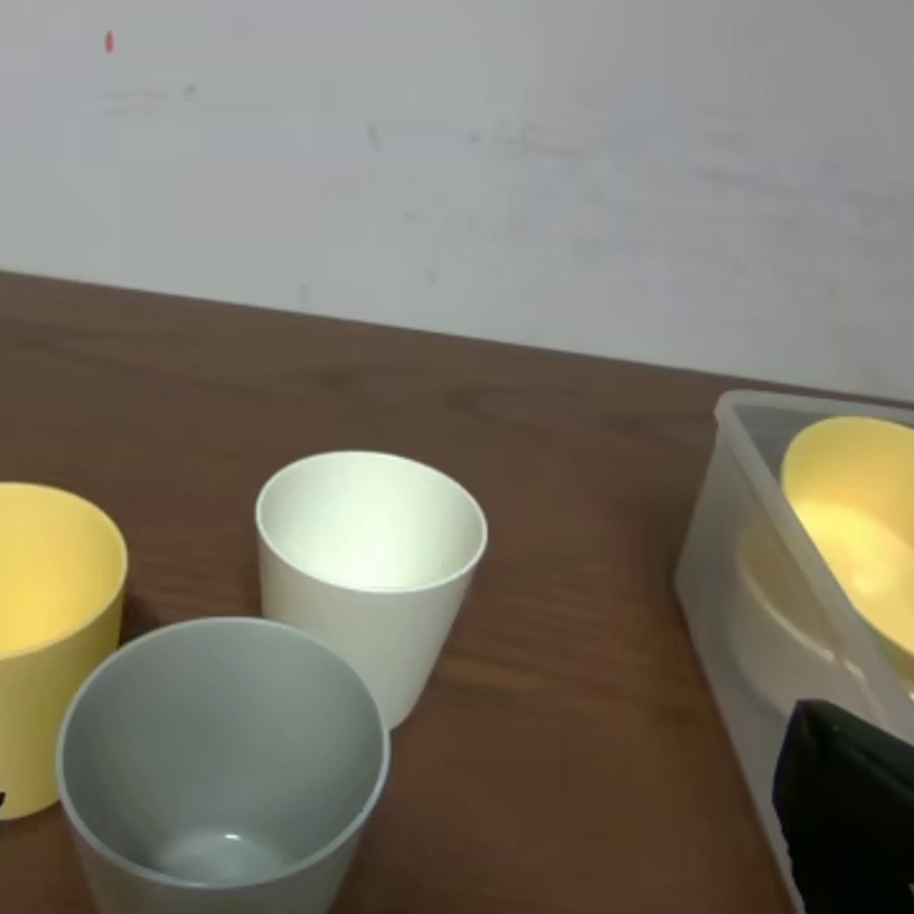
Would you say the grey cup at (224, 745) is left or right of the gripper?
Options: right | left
left

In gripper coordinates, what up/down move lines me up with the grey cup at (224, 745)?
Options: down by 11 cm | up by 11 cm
down by 11 cm

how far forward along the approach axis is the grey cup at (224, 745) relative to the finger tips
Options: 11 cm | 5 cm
11 cm

